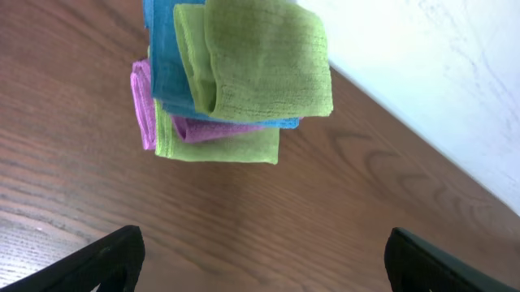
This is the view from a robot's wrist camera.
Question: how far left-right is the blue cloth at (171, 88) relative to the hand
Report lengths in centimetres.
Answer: left by 7.5 centimetres

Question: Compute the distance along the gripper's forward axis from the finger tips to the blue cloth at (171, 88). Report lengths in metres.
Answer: 0.147 metres

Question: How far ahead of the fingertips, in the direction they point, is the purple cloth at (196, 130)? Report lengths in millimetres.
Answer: 161 millimetres

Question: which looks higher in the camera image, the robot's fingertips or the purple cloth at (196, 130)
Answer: the purple cloth at (196, 130)

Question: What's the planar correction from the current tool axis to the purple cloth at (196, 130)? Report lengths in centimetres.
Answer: left by 6.2 centimetres; down by 2.4 centimetres

